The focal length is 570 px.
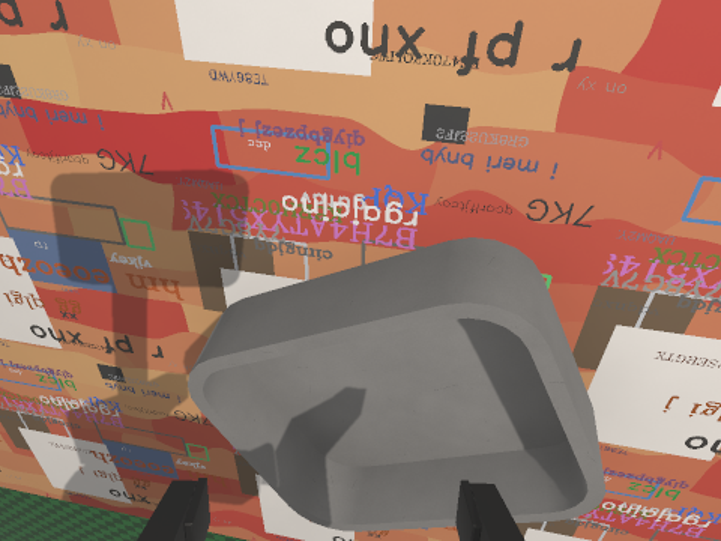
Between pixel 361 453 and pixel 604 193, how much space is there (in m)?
0.19

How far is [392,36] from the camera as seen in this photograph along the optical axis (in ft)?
0.57

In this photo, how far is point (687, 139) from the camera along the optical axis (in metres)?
0.18

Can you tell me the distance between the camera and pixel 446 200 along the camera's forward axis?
0.21 metres

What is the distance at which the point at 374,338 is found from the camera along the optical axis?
0.829 feet

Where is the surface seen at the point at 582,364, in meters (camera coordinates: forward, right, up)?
(0.243, 0.094, -0.040)

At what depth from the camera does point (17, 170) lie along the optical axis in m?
0.23

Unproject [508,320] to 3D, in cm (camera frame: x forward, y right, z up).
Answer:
(18.7, 4.8, -1.6)

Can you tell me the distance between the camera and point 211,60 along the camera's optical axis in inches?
7.44

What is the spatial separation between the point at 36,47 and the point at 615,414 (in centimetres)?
27.6

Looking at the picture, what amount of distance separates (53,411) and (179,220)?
0.20 metres

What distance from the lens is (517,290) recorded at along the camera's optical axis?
0.636 feet

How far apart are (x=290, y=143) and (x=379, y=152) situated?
3.2cm

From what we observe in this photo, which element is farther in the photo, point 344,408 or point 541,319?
point 344,408

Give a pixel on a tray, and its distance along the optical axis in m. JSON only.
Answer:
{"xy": [406, 391], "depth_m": 0.271}

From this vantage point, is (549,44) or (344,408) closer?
(549,44)

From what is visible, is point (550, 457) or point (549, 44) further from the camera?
point (550, 457)

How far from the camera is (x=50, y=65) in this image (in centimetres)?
20.1
